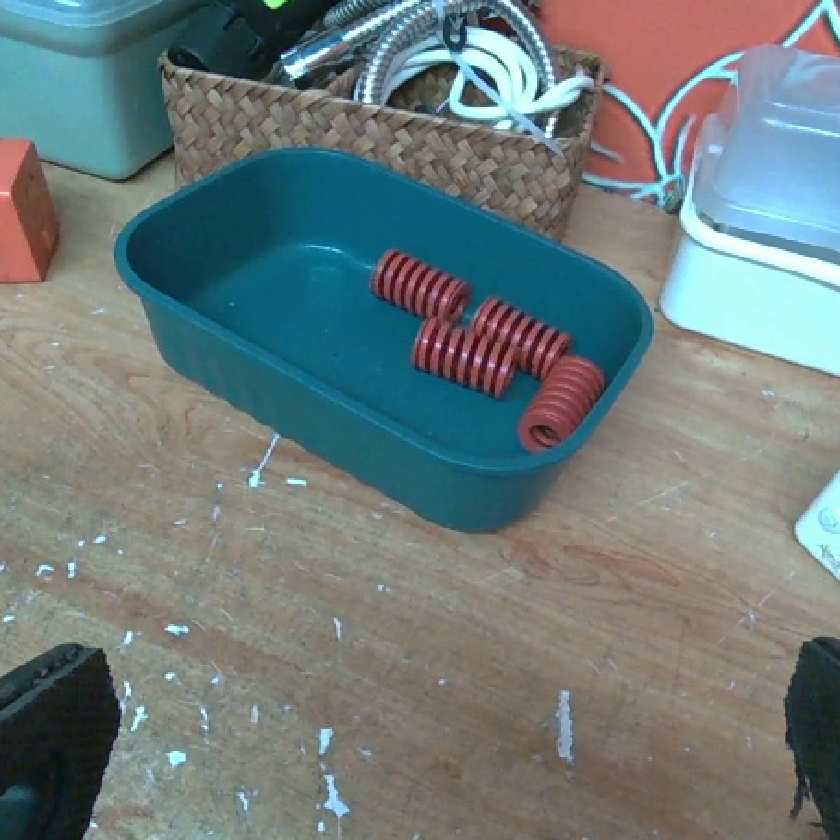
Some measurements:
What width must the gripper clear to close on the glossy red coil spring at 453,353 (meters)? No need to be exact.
0.03
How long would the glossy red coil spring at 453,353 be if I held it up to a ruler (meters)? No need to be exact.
0.05
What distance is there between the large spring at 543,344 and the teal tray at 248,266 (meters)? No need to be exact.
0.18
